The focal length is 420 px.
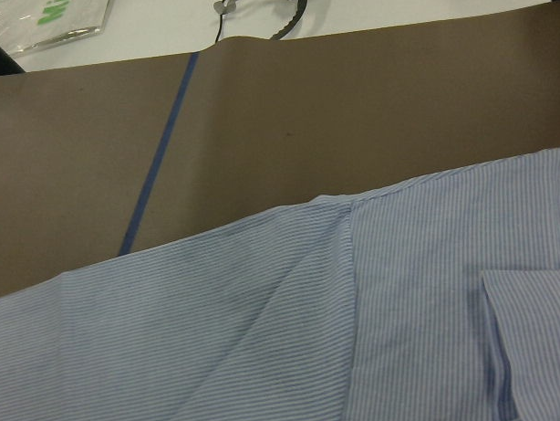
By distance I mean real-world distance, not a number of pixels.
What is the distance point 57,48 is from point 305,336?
28.49 inches

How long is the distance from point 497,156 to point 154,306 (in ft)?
0.86

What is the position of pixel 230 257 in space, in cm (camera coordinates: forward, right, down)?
(30.4, -3.6, 3.4)

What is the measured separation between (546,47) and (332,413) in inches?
12.00

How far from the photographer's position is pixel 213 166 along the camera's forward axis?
35.6cm

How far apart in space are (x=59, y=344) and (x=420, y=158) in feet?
0.97

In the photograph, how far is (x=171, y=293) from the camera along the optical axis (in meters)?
0.30

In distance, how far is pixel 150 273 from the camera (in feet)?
1.04

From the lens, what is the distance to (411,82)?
340 mm

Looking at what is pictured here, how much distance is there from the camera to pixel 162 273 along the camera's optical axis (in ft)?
1.03

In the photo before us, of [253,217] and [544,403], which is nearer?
[544,403]

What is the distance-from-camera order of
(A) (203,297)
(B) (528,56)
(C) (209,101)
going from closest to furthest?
1. (A) (203,297)
2. (B) (528,56)
3. (C) (209,101)

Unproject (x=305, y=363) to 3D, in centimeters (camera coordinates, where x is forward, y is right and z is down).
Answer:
(25.3, 1.5, 9.1)

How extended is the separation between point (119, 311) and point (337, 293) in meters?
0.16

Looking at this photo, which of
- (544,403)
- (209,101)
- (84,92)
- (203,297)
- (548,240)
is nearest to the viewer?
(544,403)

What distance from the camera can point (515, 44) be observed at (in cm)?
32.8

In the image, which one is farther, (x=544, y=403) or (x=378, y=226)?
(x=378, y=226)

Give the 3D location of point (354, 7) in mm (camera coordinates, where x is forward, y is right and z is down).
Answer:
(569, 101, -274)

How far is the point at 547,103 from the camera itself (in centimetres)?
29.5

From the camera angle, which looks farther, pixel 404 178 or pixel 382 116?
pixel 382 116

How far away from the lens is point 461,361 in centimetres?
23.0

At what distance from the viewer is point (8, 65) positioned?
0.68 m

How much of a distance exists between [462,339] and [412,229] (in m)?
0.07
